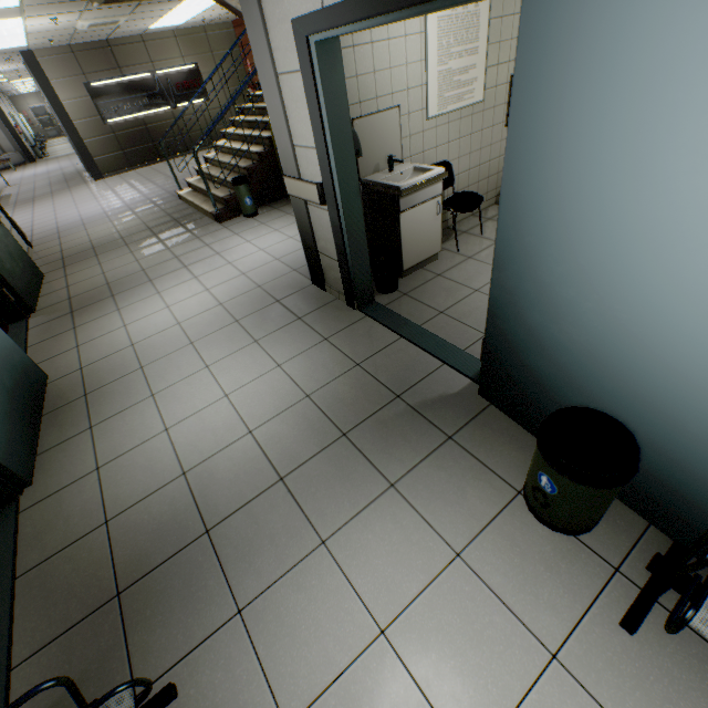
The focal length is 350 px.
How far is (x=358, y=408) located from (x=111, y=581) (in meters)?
1.74

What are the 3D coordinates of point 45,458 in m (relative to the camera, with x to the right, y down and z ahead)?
(-2.36, 0.80, 2.71)

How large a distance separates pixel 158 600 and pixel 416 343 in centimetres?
238

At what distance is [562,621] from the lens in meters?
1.53

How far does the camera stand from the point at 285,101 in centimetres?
283

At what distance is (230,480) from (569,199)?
7.77 feet

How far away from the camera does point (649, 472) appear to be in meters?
1.61

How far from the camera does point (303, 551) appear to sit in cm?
191

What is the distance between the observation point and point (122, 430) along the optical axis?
2.81 m

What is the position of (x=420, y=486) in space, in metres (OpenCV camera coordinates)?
(0.39, 0.78, 2.09)

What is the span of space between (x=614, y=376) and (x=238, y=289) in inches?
153

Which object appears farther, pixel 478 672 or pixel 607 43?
pixel 478 672

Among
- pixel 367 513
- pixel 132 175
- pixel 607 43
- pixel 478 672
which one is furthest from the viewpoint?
pixel 132 175

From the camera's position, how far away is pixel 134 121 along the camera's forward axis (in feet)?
38.0

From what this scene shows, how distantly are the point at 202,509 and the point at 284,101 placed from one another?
3.08 meters

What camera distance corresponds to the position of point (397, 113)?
356 cm

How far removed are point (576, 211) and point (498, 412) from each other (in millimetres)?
1402

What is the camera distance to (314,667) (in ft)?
5.06

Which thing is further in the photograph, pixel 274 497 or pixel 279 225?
pixel 279 225

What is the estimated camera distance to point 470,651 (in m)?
1.50

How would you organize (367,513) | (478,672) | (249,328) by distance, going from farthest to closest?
(249,328) > (367,513) > (478,672)

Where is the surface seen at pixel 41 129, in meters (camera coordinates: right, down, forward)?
(-27.19, -19.49, 30.80)
